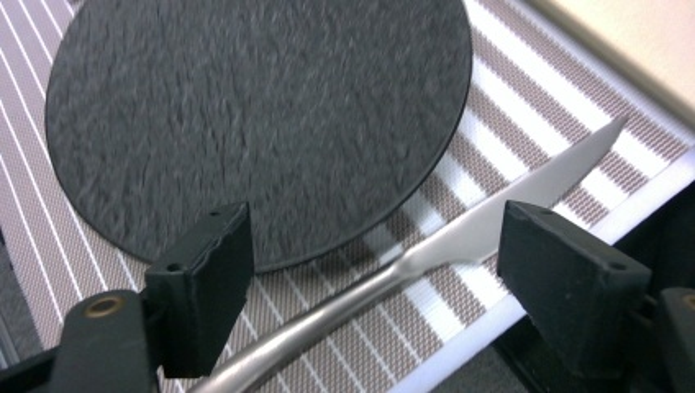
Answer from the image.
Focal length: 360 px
* **the knife located at x=458, y=238 distance from lens:** 16 cm.
* **depth to pixel x=482, y=33:** 19 cm.
* **pixel x=382, y=164 z-depth:** 15 cm.
* **pixel x=472, y=31 depth:** 19 cm.
* **pixel x=208, y=290 camera range:** 7 cm.
* **more distant of pixel x=74, y=287 / pixel x=623, y=220:** Pixel x=74, y=287.
